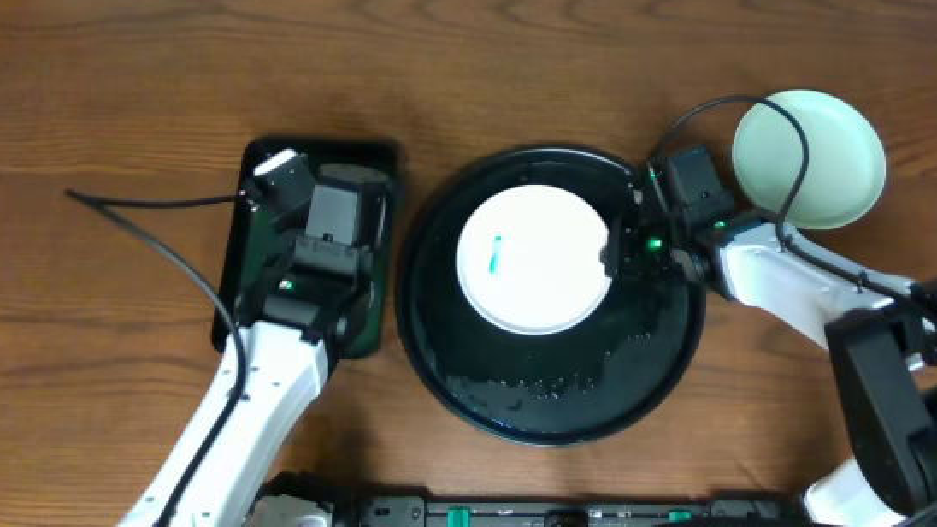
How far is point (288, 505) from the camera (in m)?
0.668
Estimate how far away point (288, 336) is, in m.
0.542
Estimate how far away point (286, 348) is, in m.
0.534
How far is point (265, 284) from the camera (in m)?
0.572
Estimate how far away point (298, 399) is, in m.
0.538
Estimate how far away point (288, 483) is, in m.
0.702
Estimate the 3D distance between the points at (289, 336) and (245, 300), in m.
0.047
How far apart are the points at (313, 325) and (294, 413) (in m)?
0.061
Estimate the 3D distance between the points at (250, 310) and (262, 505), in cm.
20.7
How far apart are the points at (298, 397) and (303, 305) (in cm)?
6.6
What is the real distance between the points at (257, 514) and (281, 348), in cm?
19.8
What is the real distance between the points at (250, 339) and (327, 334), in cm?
5.2
